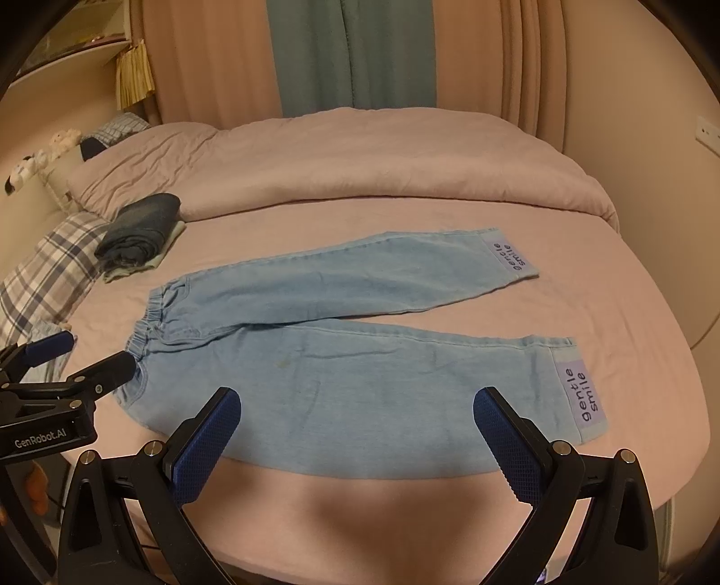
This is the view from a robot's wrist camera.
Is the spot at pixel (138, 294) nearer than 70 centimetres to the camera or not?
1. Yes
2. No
1
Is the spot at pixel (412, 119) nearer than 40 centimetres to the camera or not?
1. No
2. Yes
1
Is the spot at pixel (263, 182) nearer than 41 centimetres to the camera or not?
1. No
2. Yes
1
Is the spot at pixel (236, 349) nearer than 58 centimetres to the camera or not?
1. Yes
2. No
1
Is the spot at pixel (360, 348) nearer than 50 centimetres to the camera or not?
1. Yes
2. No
1
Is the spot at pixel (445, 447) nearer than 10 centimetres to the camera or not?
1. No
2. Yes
1
